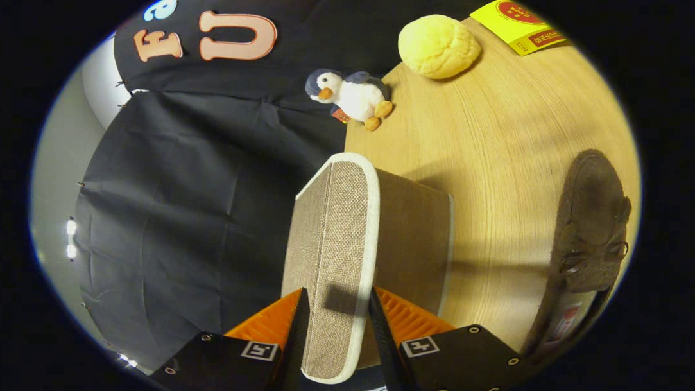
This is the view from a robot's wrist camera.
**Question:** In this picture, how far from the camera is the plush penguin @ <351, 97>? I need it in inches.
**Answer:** I'd estimate 18.4in.

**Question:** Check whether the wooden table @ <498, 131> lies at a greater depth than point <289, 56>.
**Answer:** No.

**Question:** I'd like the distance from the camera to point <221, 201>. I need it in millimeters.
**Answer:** Roughly 798mm from the viewpoint.

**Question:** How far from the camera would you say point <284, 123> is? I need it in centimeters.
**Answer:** I'd say 91.6cm.

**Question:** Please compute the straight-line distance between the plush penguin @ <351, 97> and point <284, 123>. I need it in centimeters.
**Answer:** Approximately 55.6cm.

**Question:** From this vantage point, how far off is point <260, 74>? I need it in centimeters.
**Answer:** 70.9cm from the camera.

